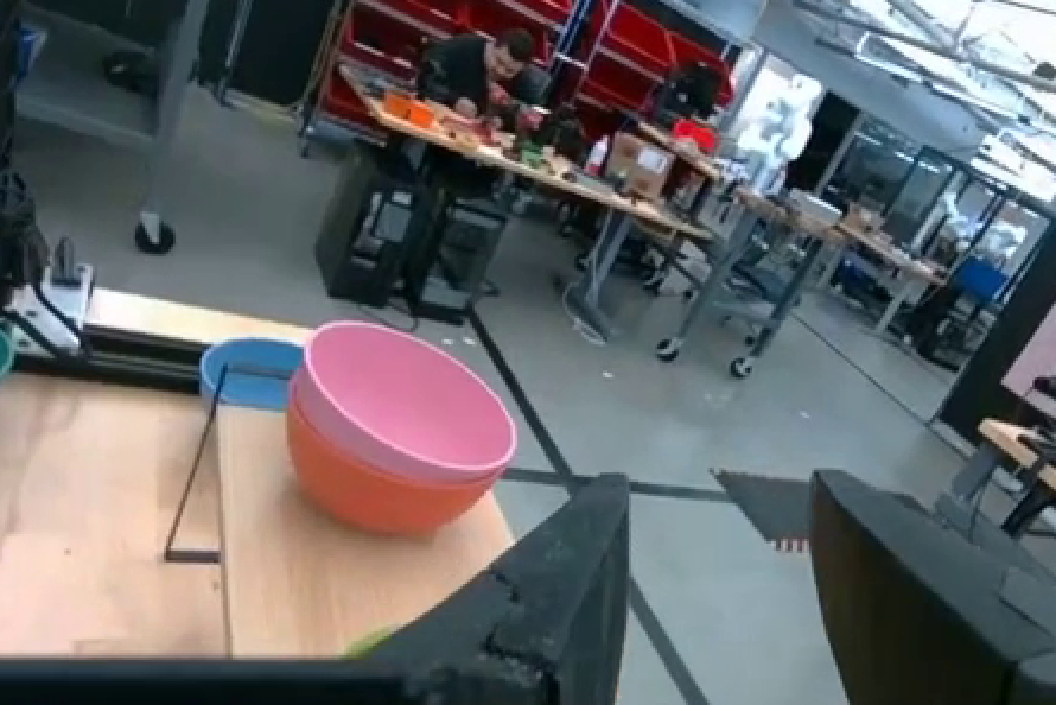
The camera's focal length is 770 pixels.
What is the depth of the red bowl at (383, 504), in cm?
47.0
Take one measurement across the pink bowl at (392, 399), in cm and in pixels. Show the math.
True span ≈ 14.6 cm
Opposite edges: (303, 357), (509, 460)
Span in pixels = sqrt((509 - 303)^2 + (460 - 357)^2) = 230 px
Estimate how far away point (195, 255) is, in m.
2.747
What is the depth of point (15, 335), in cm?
68.9
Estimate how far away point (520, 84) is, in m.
3.403
